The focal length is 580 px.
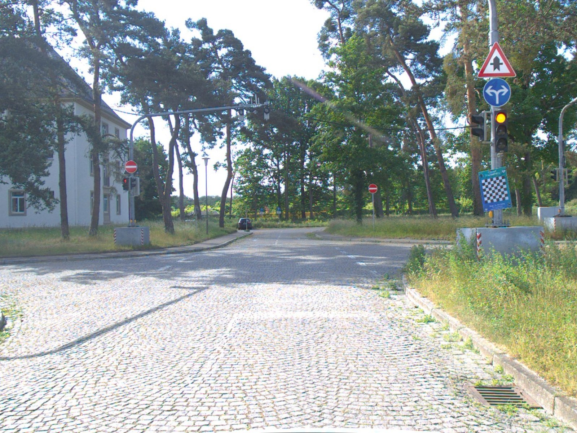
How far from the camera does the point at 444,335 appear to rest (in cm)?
769

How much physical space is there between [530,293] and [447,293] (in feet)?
5.55

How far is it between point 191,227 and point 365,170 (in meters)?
15.4

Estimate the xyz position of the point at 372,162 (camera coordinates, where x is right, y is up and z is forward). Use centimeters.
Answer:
(574, 352, 3964)

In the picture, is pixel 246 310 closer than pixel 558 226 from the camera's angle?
Yes

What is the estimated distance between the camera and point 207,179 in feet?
137

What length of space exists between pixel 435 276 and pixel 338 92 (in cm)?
3459

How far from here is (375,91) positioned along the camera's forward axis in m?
43.4

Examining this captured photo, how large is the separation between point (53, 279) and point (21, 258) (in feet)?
31.7

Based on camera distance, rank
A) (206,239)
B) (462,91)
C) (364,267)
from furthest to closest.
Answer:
(206,239) → (462,91) → (364,267)

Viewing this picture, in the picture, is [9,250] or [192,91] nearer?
[9,250]

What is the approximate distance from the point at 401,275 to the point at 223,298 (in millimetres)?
5396

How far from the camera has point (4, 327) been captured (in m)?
9.72

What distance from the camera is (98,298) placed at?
12342 mm

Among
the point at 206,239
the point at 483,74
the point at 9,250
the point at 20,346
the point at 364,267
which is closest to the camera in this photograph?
the point at 20,346

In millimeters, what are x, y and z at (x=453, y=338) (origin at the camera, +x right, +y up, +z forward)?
(2129, -1493, 7453)

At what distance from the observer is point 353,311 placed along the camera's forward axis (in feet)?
30.8

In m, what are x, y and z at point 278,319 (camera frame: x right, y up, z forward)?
(-0.15, -1.45, 8.66)

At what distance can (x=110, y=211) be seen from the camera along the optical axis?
62.1 metres

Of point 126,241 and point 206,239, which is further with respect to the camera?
point 206,239

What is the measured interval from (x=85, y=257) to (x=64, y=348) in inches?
715

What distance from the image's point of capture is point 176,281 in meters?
14.6

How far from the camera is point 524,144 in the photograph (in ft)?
135
